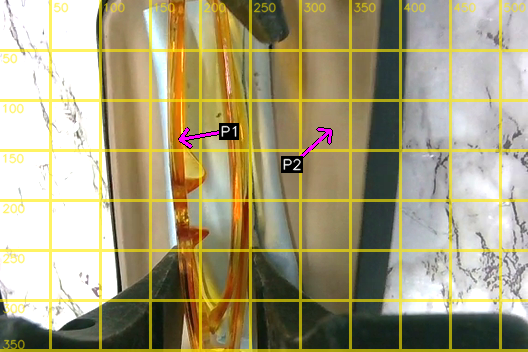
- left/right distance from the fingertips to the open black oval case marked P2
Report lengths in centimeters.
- 4.0 cm to the right
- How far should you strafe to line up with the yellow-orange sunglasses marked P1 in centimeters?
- 1.3 cm to the left
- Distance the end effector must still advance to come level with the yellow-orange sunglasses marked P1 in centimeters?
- ~1.9 cm
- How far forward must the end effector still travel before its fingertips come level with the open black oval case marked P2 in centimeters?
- ~2.5 cm
